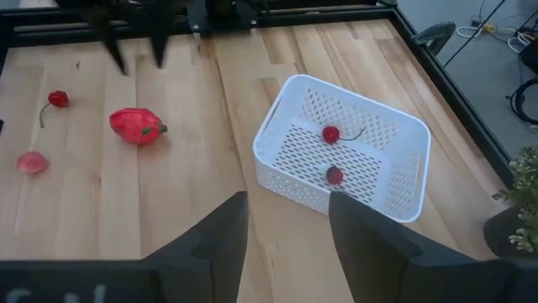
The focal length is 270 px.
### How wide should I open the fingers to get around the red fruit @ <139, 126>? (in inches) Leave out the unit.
2.3

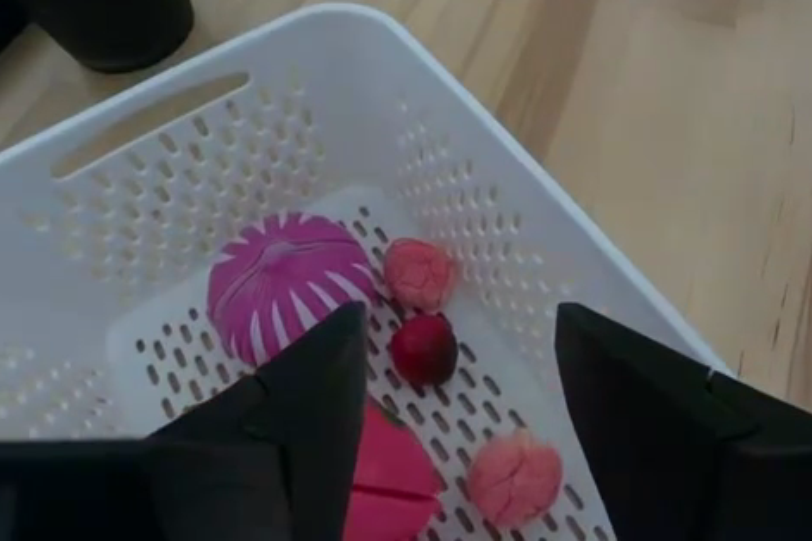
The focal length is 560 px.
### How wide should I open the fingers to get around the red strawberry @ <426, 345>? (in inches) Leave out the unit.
0.9

